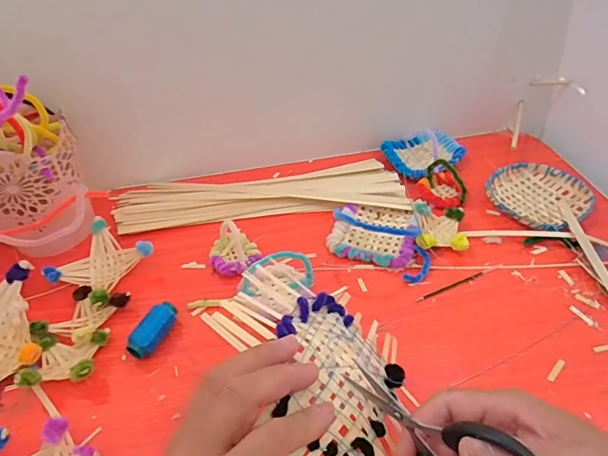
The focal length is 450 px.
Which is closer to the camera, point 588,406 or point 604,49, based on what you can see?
point 588,406

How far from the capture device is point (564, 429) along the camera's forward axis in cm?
24.0

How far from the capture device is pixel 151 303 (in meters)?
0.455

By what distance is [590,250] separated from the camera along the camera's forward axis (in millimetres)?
452

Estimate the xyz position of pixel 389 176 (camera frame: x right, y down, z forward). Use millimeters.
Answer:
(110, -66, 582)

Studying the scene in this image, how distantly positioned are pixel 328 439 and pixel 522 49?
1.809 ft

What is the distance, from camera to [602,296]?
17.03 inches

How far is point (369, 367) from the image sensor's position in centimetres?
30.6

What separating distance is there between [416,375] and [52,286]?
373 mm

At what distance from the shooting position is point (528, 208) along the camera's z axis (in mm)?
541

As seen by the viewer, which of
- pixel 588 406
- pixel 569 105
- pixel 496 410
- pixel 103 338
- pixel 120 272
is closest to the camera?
pixel 496 410

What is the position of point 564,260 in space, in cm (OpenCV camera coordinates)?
(28.0, 3.5, 49.0)

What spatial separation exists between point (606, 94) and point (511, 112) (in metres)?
0.117

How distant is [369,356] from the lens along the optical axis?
0.316 meters

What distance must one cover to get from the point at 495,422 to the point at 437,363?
13.5cm

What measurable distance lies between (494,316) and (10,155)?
48.1 centimetres

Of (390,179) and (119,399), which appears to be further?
(390,179)

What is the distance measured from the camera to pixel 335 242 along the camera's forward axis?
1.626 feet

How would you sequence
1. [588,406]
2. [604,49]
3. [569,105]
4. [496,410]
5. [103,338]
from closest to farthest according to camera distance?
[496,410]
[588,406]
[103,338]
[604,49]
[569,105]

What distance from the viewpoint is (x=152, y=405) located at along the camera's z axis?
0.378 metres

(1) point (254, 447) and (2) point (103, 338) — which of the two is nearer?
(1) point (254, 447)

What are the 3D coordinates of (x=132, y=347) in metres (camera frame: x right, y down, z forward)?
(-0.153, 0.107, 0.396)

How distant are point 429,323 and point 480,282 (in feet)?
0.248
